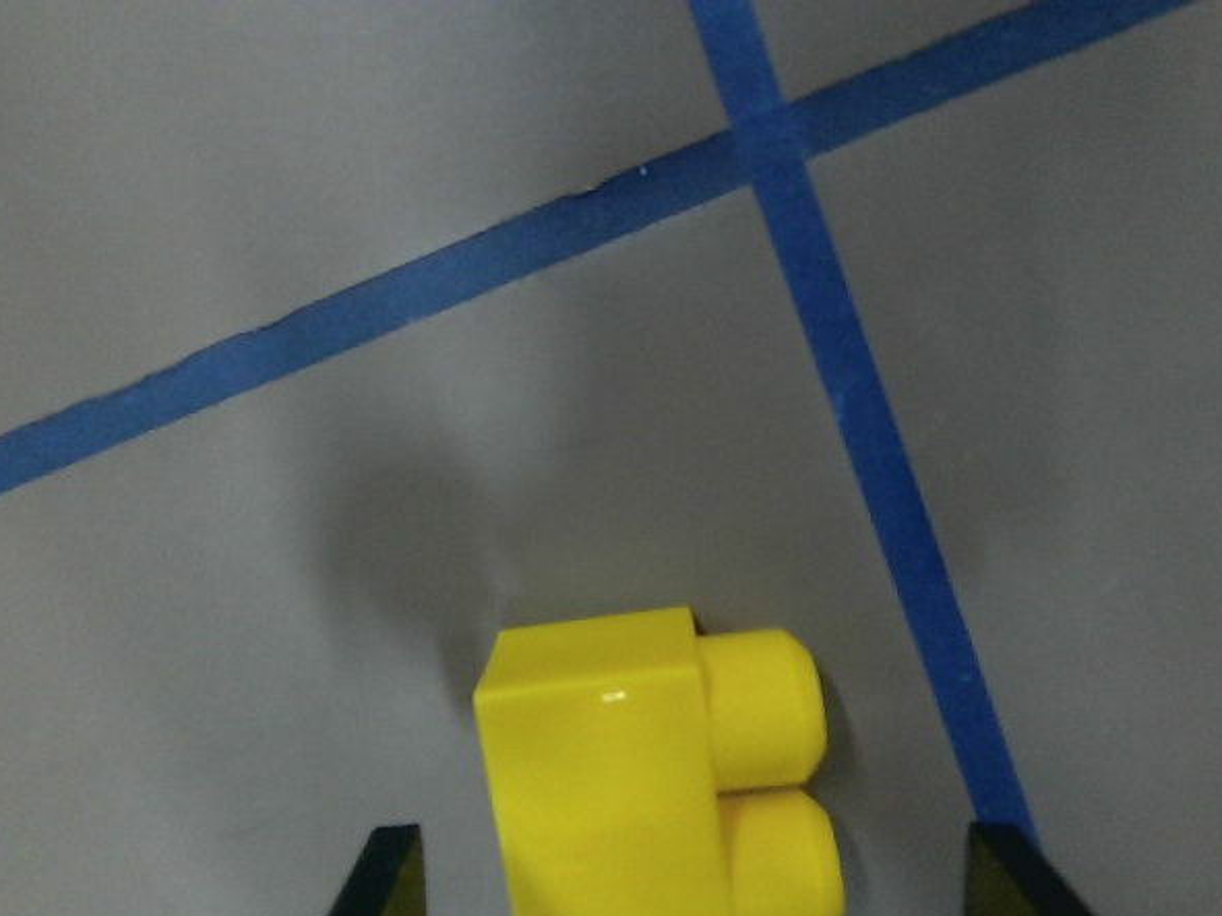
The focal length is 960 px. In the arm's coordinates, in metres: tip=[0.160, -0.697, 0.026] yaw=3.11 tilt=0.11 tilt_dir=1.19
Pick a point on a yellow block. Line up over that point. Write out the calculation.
Yellow block: at (621, 830)
Where the gripper would land: (699, 842)
Gap right in the picture ≈ -0.012 m
Gap up in the picture ≈ 0.005 m
Picture right, in the arm's axes = (cos(yaw), sin(yaw)) = (cos(3.11), sin(3.11)) = (-1.000, 0.032)
Picture up, in the arm's axes = (-sin(yaw), cos(yaw)) = (-0.032, -1.000)
Move = gap right × picture right + gap up × picture up = -0.012 × (-1.000, 0.032) + 0.005 × (-0.032, -1.000) = (0.012, -0.005) m
New position = tip + move = (0.160, -0.697) + (0.012, -0.005) = (0.172, -0.702) m
Length of the move = √(0.012² + (-0.005)²) = 0.013 m
Lined up to begin with (within 0.02 m)? 0.013 < 0.02, so yes
